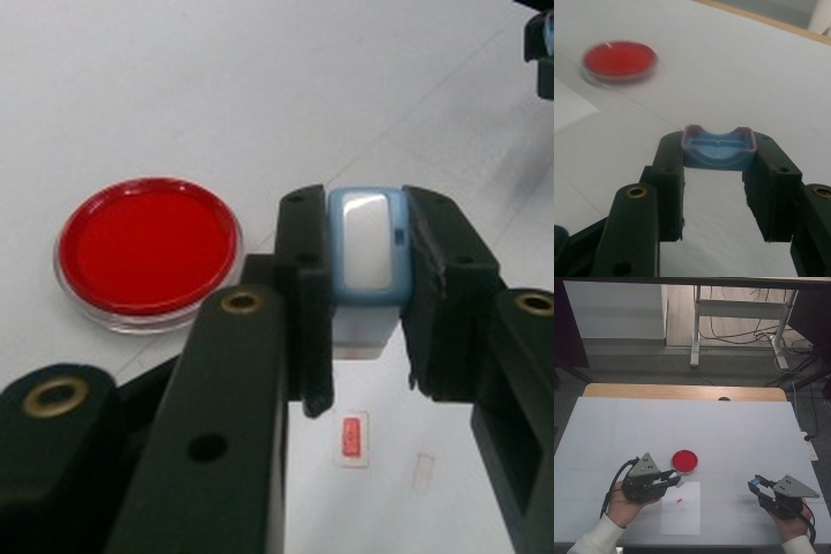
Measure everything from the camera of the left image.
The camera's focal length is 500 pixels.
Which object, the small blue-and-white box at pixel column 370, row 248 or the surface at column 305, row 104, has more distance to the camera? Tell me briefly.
That would be the surface at column 305, row 104.
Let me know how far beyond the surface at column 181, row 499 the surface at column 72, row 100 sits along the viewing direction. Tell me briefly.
Looks like 253 millimetres.
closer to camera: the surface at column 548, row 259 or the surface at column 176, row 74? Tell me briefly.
The surface at column 548, row 259 sits closer.
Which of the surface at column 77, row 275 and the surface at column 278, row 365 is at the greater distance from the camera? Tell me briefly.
the surface at column 77, row 275
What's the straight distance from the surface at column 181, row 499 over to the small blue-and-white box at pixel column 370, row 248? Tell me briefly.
65 millimetres
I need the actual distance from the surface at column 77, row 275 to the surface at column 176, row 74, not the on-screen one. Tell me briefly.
167 millimetres
